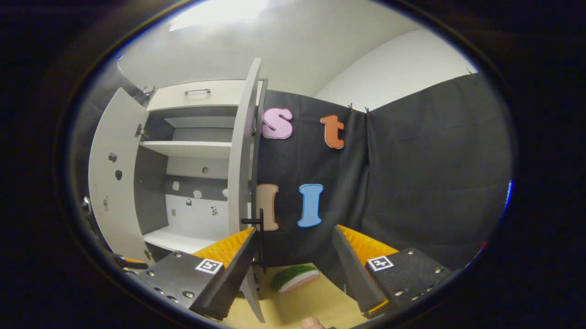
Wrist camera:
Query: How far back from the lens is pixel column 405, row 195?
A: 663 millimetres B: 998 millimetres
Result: A
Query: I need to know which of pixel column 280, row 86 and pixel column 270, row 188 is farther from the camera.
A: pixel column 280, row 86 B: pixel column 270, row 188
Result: A
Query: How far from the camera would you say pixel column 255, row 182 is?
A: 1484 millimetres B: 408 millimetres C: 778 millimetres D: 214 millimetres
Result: B
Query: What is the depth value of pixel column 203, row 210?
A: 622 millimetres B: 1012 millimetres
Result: A
